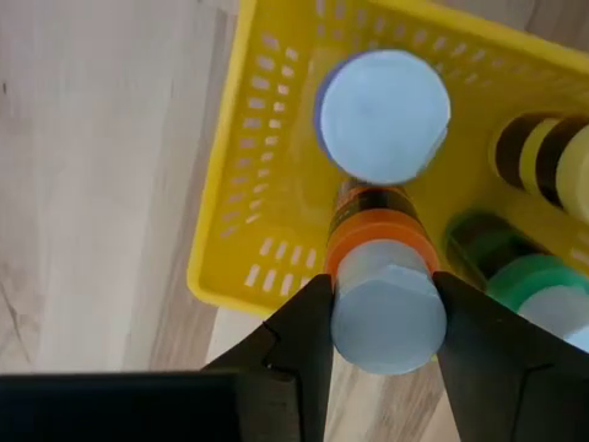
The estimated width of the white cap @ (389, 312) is 2.4cm.
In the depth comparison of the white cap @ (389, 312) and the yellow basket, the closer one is the white cap.
